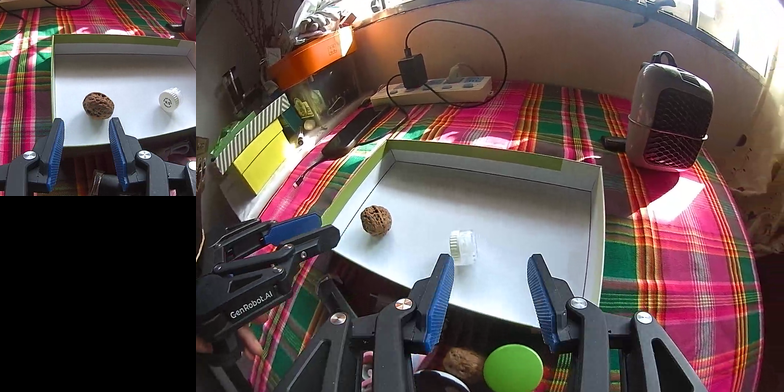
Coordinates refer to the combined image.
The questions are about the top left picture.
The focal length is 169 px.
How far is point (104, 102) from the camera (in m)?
0.160
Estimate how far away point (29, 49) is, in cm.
24.4
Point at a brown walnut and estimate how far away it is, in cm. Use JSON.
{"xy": [98, 105], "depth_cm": 15.8}
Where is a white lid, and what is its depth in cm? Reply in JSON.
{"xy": [169, 99], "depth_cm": 18.0}
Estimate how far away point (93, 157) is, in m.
0.150
